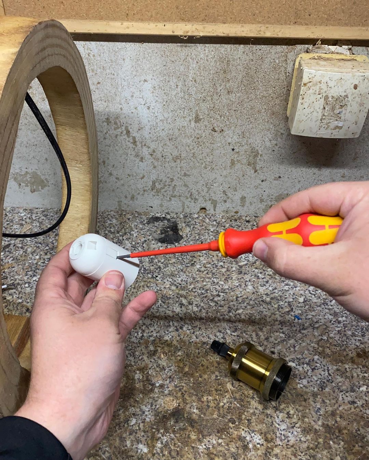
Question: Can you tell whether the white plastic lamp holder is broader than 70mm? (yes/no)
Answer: no

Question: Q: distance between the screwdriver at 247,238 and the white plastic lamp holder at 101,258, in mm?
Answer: 125mm

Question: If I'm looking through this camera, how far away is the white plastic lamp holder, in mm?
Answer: 455mm

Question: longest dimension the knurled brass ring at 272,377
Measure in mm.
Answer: 41mm

